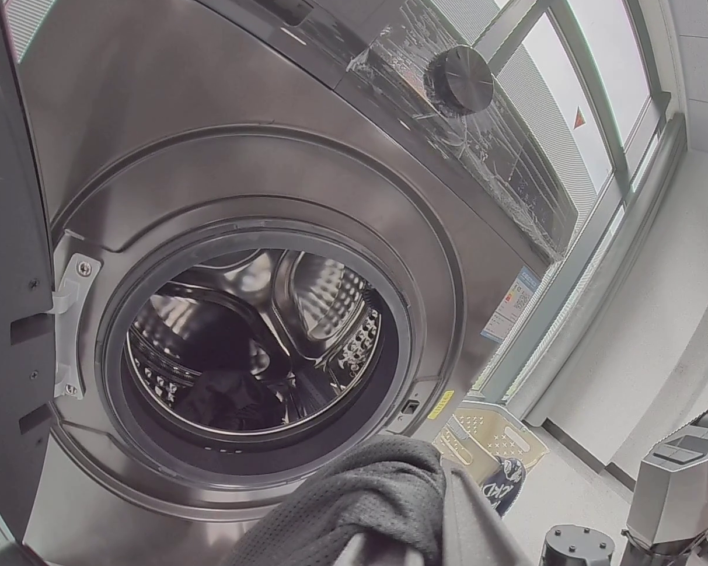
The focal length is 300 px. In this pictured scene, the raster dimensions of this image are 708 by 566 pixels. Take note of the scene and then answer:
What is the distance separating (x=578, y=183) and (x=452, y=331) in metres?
1.77

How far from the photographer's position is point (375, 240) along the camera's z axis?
27.5 cm

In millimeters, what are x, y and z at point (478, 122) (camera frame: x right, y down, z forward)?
(107, -149, 242)

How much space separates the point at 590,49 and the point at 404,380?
1903 mm

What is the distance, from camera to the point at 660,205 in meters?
1.53

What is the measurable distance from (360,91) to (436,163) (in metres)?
0.09

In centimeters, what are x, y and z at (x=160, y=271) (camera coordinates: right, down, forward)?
(-14.3, -1.0, 21.3)

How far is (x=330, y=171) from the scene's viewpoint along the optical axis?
9.29 inches

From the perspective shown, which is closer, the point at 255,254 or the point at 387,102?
the point at 387,102

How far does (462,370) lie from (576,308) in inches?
73.97

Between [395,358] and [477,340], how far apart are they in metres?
0.12

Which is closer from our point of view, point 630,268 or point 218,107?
point 218,107

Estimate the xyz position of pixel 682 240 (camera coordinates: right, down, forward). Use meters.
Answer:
(2.316, -0.371, 1.364)

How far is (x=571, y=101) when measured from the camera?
46.13 inches

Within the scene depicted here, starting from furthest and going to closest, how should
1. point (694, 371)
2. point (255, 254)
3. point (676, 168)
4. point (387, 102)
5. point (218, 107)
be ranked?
point (676, 168)
point (694, 371)
point (255, 254)
point (387, 102)
point (218, 107)

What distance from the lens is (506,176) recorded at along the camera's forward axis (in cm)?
27.5

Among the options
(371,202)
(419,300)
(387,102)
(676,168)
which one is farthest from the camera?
(676,168)

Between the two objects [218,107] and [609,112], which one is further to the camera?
[609,112]

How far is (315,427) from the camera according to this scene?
414 millimetres

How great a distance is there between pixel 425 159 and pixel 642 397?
7.624ft

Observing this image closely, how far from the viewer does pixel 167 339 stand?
52.7 cm

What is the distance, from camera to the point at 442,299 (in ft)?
1.08

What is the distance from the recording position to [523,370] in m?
1.87
